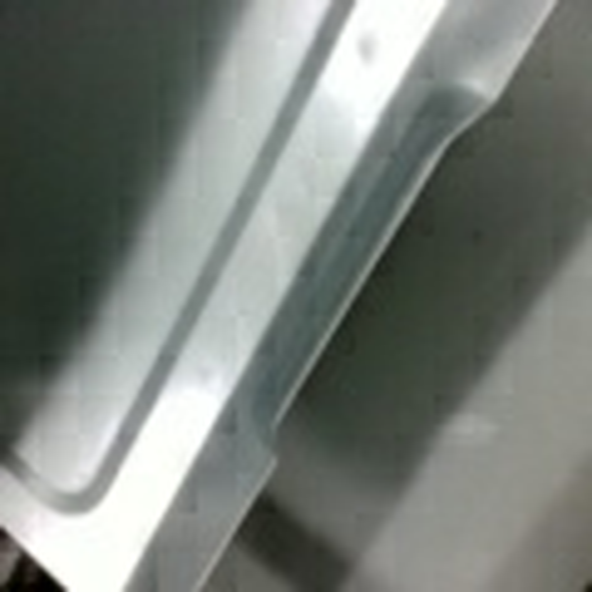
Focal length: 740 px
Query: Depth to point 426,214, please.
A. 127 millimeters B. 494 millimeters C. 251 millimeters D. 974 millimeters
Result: C
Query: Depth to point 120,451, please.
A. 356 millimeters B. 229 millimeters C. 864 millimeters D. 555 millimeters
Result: B
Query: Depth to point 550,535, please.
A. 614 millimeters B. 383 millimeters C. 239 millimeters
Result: C
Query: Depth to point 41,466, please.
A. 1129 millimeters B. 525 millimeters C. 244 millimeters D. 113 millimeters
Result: C
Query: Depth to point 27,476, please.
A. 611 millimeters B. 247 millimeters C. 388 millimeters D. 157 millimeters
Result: B
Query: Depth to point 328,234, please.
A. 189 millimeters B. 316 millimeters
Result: A
